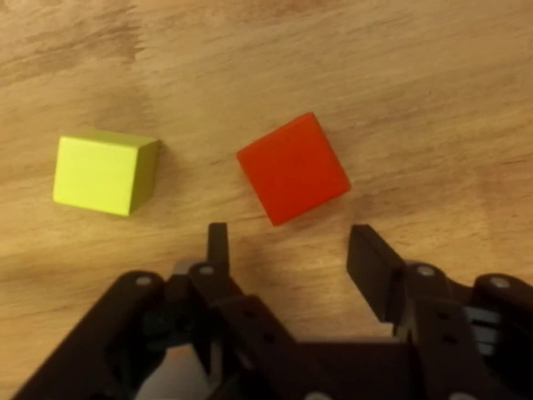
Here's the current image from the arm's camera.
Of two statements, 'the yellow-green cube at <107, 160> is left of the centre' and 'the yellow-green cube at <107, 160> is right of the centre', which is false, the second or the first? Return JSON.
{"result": "the second"}
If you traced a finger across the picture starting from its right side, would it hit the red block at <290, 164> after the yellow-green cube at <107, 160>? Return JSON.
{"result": "no"}
